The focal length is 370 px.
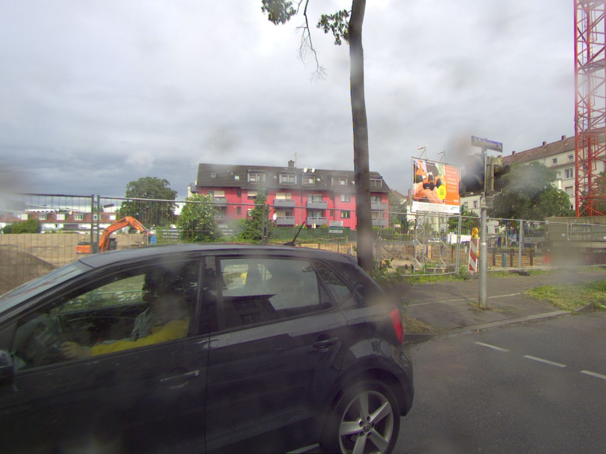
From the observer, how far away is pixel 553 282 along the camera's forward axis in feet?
33.8

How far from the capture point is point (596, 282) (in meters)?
10.5

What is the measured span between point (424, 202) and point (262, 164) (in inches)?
2189

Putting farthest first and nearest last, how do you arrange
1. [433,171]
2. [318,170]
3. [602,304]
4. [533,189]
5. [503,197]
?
[318,170], [503,197], [533,189], [433,171], [602,304]

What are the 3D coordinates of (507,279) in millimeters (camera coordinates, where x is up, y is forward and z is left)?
(-1540, 11191, -6226)

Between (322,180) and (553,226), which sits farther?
(322,180)

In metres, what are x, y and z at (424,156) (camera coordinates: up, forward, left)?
(2.75, 14.97, -4.90)

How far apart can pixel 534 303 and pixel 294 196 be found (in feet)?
186

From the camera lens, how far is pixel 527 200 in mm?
41679

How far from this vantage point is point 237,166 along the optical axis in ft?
218

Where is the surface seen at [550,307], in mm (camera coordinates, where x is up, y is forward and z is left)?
(-1684, 7995, -5392)

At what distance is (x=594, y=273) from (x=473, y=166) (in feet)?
30.4

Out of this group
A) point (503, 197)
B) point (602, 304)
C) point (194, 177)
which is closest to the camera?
point (602, 304)

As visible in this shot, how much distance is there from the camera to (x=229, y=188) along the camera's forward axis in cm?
6181

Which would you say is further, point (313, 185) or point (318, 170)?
point (318, 170)

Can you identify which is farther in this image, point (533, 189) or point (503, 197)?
point (503, 197)

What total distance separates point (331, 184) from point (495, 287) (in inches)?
2255

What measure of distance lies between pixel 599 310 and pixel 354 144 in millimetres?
6232

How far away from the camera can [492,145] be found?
779 centimetres

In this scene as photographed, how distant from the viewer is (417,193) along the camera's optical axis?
14776 millimetres

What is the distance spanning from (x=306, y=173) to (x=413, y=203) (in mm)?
51768

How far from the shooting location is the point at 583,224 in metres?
24.4

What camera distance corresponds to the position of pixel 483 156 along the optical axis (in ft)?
24.7
